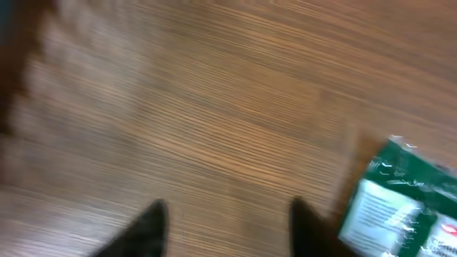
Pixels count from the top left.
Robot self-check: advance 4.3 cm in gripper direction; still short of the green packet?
yes
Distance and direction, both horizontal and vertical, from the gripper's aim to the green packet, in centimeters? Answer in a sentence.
You'd go 16.1 cm right and 9.8 cm down.
